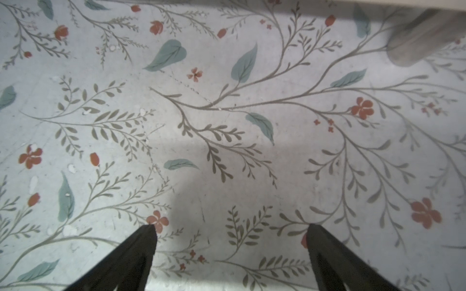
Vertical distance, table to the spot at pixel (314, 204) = 0.000m
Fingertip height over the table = 0.017m
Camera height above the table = 0.118m
